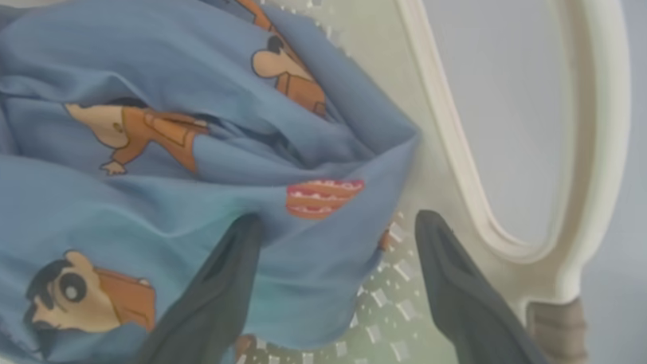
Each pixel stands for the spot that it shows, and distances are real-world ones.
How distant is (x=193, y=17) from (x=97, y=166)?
2.15 inches

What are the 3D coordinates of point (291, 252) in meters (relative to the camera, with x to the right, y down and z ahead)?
(-0.009, 0.020, 0.112)

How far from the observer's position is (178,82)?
0.121 meters

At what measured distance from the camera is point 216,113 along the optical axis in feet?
0.395

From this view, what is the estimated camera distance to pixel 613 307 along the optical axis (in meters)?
0.317

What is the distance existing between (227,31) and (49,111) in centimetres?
6.1

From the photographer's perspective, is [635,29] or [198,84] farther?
[635,29]

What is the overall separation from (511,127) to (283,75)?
0.785 ft

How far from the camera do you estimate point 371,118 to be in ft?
0.383

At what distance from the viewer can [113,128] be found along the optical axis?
0.399 feet

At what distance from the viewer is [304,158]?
11.6 centimetres

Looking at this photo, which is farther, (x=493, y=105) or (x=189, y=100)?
(x=493, y=105)

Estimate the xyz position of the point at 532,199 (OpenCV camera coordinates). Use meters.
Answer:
(0.168, 0.014, 0.300)

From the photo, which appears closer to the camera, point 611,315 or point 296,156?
point 296,156

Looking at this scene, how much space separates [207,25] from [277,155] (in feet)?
0.148

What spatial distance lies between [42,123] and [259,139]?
2.70 inches

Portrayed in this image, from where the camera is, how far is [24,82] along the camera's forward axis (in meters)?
0.125

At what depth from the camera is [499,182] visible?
0.953ft

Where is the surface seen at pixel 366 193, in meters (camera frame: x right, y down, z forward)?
(0.012, 0.003, 0.109)

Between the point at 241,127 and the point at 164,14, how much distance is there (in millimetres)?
41

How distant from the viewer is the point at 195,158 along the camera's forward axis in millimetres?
118
